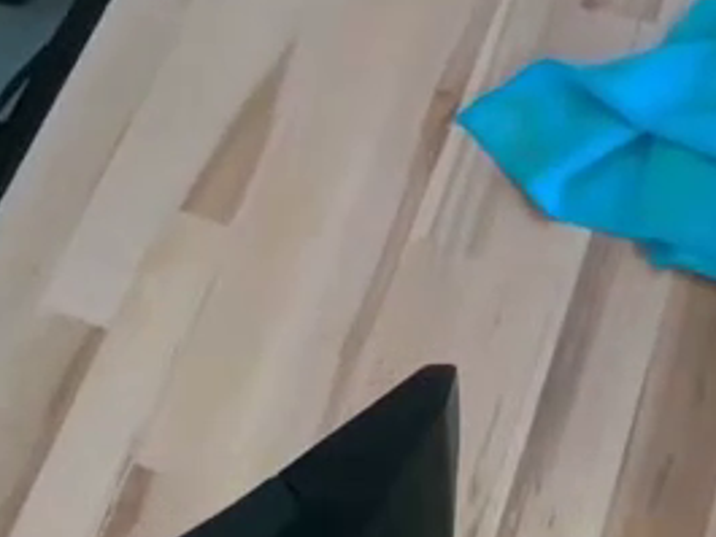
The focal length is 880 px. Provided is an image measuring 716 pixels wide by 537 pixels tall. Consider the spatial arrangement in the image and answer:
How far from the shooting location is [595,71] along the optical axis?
42.6 cm

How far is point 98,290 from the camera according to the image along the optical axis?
1.594 feet

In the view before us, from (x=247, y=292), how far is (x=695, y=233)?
0.735ft

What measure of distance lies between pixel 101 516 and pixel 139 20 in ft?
0.915

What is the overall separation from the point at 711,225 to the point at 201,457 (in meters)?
0.266

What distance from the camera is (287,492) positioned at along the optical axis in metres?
0.074

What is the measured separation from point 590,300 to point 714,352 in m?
0.063

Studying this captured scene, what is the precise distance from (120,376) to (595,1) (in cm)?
31.5

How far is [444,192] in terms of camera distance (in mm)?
448

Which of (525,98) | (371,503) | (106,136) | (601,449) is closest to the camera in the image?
(371,503)

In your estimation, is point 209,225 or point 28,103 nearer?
point 209,225

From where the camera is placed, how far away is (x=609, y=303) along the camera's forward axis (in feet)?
1.327

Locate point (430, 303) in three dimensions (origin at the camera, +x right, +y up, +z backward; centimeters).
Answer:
(3.7, -1.7, -43.1)

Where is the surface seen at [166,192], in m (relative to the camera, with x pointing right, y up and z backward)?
(-0.099, 0.041, -0.495)

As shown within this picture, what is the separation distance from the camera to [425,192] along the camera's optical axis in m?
0.451

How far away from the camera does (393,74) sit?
48.2cm

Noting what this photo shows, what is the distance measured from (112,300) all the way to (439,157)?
0.183 meters

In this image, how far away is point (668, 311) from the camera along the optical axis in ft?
1.295

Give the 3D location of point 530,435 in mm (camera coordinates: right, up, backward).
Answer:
(80, -77, -396)

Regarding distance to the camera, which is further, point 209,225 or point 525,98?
point 209,225

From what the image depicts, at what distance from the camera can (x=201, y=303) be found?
1.532 feet

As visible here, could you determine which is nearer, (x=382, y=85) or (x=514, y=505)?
(x=514, y=505)

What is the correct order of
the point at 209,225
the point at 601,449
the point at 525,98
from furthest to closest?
1. the point at 209,225
2. the point at 525,98
3. the point at 601,449
